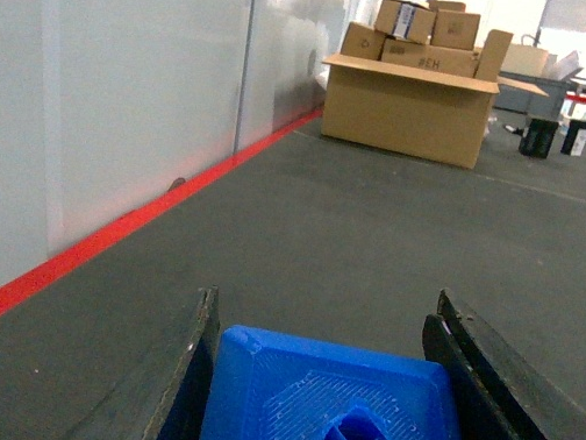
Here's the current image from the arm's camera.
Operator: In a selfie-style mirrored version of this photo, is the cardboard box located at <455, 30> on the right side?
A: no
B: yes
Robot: A
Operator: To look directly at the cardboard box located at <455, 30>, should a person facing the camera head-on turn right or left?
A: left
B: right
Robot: A
